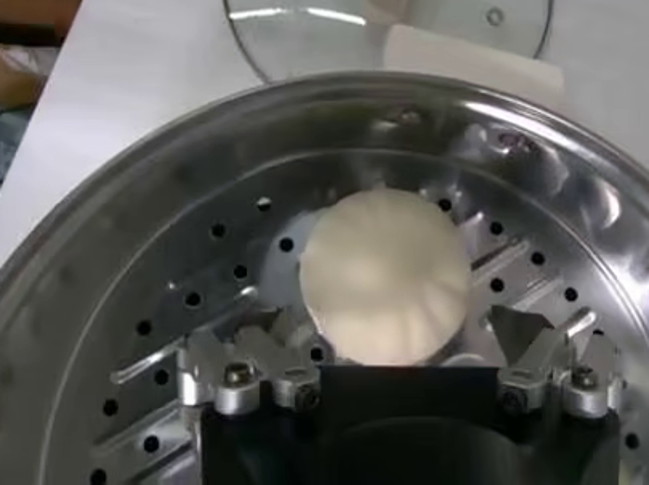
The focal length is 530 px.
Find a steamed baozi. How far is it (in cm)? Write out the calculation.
Pixel: (382, 271)
Opposite edges: (298, 265), (469, 288)
Size in the image = √((469 - 298)² + (288 - 265)²) = 173 px
True size ≈ 7.6 cm
Distance = focal length × true size / size in the image = 530 × 7.6 / 173 = 23.3 cm
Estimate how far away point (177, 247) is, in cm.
24.6
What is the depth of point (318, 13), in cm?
44.5
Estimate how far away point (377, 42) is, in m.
0.441
